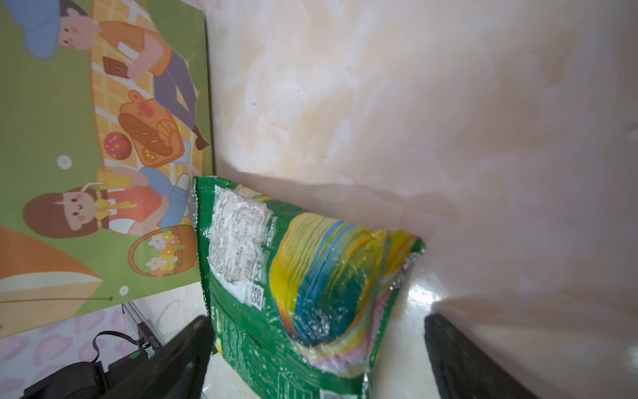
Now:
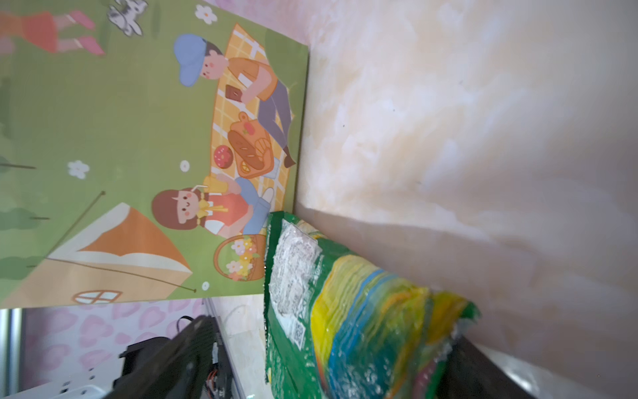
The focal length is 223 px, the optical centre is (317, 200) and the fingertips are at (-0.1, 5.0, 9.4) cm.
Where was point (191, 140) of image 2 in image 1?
[66, 130]
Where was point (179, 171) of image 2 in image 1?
[58, 169]
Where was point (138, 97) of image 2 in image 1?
out of view
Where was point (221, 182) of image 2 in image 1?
[121, 176]
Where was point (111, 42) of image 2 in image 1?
out of view
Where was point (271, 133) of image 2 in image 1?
[175, 114]
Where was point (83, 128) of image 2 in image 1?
out of view
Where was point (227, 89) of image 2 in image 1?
[105, 62]
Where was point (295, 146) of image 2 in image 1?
[205, 126]
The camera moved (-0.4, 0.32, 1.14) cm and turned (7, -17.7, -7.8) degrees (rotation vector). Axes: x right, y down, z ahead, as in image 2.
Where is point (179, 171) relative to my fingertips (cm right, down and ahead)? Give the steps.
In image 1: (58, 169)
Lens distortion: small
With the camera's turn undone = (58, 169) rotated by (-7, 17.7, 7.8) degrees = (185, 178)
Parallax in y = 178 − 171 = 7 px, too small to triangulate
Depth by eye ≈ 15.5 cm
Right of the camera = (x − centre x) × depth / focal length = (179 − 317) × 15.5 / 223 = -9.6 cm
Down from the camera = (y − centre y) × depth / focal length = (171 − 200) × 15.5 / 223 = -2.0 cm
From the fingertips = (right, down, depth) − fingertips = (-9.6, -2.0, 15.5) − (-0.1, 5.0, 9.4) = (-9.5, -7.0, 6.1) cm
Between the fingers? no
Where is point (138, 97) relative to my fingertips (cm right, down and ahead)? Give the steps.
In image 1: out of view, so can't triangulate
Depth by eye ≈ 14.0 cm
Right of the camera ≈ -11.2 cm
Down from the camera ≈ -6.1 cm
From the fingertips = (right, down, depth) − fingertips = (-11.2, -6.1, 14.0) − (-0.1, 5.0, 9.4) = (-11.1, -11.1, 4.6) cm
Between the fingers? no
